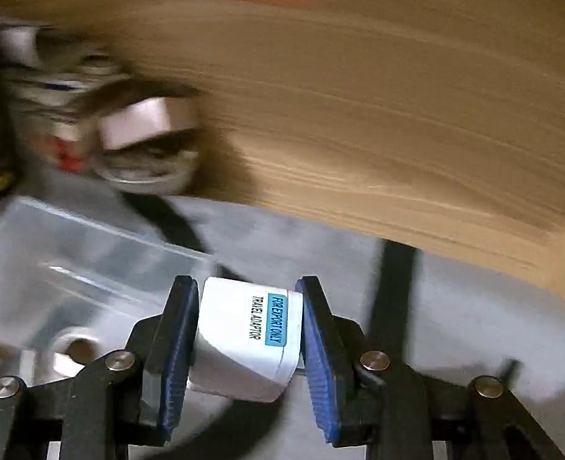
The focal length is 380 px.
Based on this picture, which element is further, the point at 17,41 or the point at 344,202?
the point at 344,202

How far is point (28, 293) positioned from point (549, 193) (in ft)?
1.676

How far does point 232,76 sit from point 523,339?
14.95 inches

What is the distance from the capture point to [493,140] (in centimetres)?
33.0

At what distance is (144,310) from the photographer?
277mm

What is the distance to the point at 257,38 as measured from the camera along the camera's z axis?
0.336 metres

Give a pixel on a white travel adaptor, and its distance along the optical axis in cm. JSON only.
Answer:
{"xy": [246, 342], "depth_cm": 10.2}

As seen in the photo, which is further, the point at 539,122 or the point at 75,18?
the point at 75,18

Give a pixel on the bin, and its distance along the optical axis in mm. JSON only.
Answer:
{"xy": [36, 255], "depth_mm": 271}

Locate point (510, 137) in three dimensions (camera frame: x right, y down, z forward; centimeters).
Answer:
(22.8, -8.4, 32.2)

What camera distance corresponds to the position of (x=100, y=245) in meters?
0.250

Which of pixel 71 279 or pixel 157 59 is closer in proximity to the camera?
pixel 71 279

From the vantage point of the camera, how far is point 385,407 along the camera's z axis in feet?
0.226

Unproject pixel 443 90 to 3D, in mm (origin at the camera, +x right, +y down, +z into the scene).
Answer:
(153, -125, 318)

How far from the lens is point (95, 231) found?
0.792 feet

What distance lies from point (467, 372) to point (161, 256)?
25.2 centimetres

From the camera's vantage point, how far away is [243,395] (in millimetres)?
115

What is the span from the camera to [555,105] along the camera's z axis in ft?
0.939

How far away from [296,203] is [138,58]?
0.808 ft
